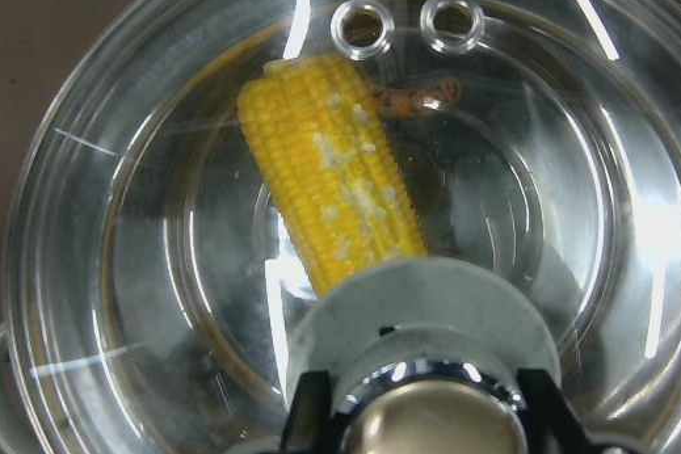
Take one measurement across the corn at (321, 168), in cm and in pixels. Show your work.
Actual size ≈ 4.8 cm
Endpoints: (269, 189), (386, 143)
Size in pixels = sqrt((386 - 269)^2 + (189 - 143)^2) = 126 px
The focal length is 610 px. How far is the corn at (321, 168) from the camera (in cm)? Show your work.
Distance from the camera = focal length * actual size / size in pixels = 610 * 4.8 / 126 = 23.2 cm
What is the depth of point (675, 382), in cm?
21.3
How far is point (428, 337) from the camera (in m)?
0.14
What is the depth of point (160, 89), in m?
0.19
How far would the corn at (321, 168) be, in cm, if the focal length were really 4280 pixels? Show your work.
Distance from the camera = focal length * actual size / size in pixels = 4280 * 4.8 / 126 = 163.0 cm
